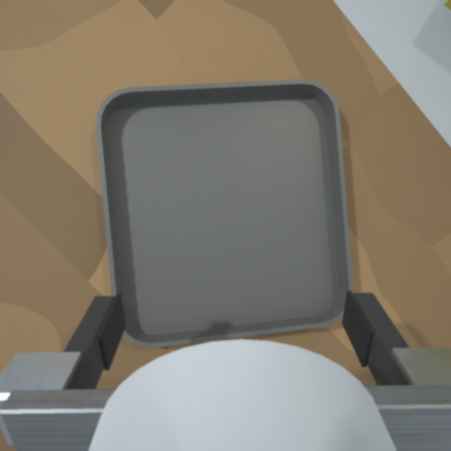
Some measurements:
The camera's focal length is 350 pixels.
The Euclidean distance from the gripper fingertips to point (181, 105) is 116 mm.
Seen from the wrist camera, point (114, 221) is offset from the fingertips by 61 mm left.
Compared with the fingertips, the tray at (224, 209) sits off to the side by 3 mm left.
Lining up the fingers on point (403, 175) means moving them 102 mm right and 22 mm up.
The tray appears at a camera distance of 189 mm.
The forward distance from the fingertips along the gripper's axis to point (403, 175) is 95 mm.
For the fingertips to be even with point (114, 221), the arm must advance 66 mm.
